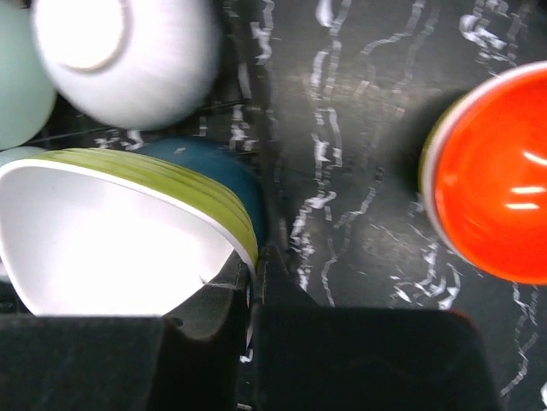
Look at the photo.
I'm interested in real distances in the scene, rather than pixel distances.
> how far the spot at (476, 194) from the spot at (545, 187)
1.6 in
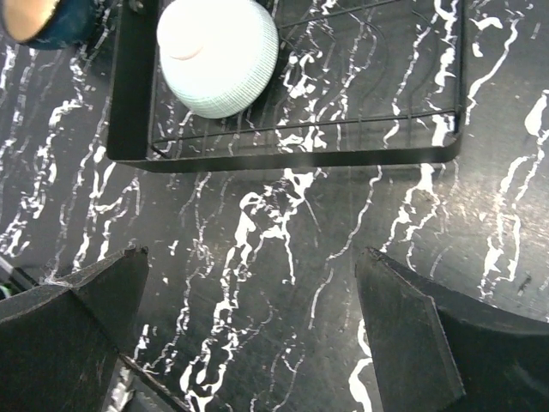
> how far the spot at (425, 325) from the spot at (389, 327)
1.0 in
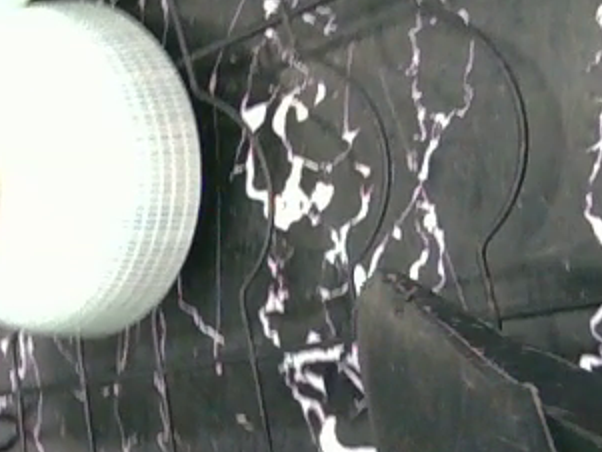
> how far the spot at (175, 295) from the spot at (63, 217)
2.9 in
